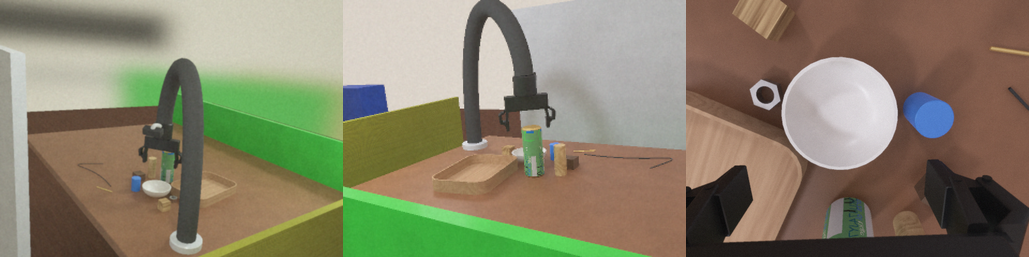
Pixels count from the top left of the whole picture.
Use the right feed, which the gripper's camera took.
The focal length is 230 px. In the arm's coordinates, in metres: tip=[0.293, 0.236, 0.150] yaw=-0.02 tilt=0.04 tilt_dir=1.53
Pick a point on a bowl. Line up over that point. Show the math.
Bowl: at (839, 113)
Spot straight below the gripper: (843, 130)
Offset right in the picture ≈ -0.003 m
Offset up in the picture ≈ 0.019 m
Picture right, in the arm's axes = (cos(yaw), sin(yaw)) = (cos(-0.02), sin(-0.02)) = (1.000, -0.020)
Picture up, in the arm's axes = (-sin(yaw), cos(yaw)) = (0.020, 1.000)
Move = offset right × picture right + offset up × picture up = -0.003 × (1.000, -0.020) + 0.019 × (0.020, 1.000) = (-0.003, 0.019) m
Goal = tip + move = (0.293, 0.236) + (-0.003, 0.019) = (0.290, 0.255) m
Distance to move = √((-0.003)² + 0.019²) = 0.019 m
Lined up already (within 0.02 m)? 0.019 < 0.02, so yes
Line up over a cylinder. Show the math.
Cylinder: at (928, 114)
Spot straight below the gripper: (843, 130)
Offset right in the picture ≈ 0.074 m
Offset up in the picture ≈ 0.025 m
Picture right, in the arm's axes = (cos(yaw), sin(yaw)) = (cos(-0.02), sin(-0.02)) = (1.000, -0.020)
Picture up, in the arm's axes = (-sin(yaw), cos(yaw)) = (0.020, 1.000)
Move = offset right × picture right + offset up × picture up = 0.074 × (1.000, -0.020) + 0.025 × (0.020, 1.000) = (0.074, 0.024) m
Goal = tip + move = (0.293, 0.236) + (0.074, 0.024) = (0.367, 0.260) m
Distance to move = √(0.074² + 0.024²) = 0.078 m
Lined up already (within 0.02 m)? 0.078 ≥ 0.02, so no
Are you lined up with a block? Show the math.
Block: at (765, 16)
Spot straight below the gripper: (843, 130)
Offset right in the picture ≈ -0.058 m
Offset up in the picture ≈ 0.105 m
Picture right, in the arm's axes = (cos(yaw), sin(yaw)) = (cos(-0.02), sin(-0.02)) = (1.000, -0.020)
Picture up, in the arm's axes = (-sin(yaw), cos(yaw)) = (0.020, 1.000)
Move = offset right × picture right + offset up × picture up = -0.058 × (1.000, -0.020) + 0.105 × (0.020, 1.000) = (-0.056, 0.106) m
Goal = tip + move = (0.293, 0.236) + (-0.056, 0.106) = (0.237, 0.342) m
Distance to move = √((-0.056)² + 0.106²) = 0.120 m
Lined up (within 0.02 m)? 0.120 ≥ 0.02, so no
